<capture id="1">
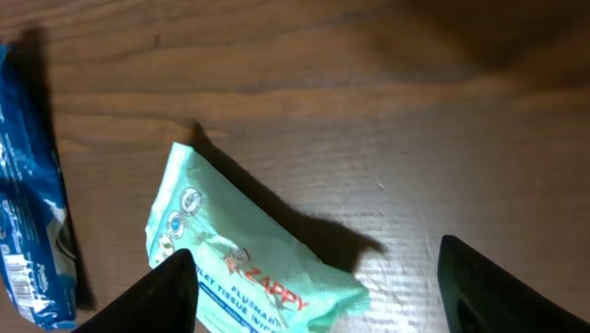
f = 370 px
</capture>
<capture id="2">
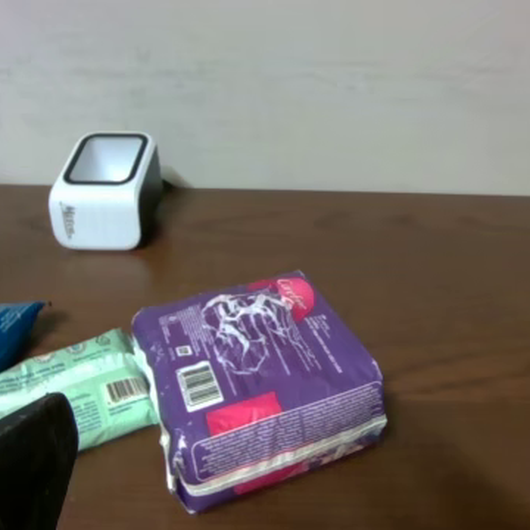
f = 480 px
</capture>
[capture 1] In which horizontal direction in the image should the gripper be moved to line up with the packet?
Left.

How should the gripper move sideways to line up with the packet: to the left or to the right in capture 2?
Left.

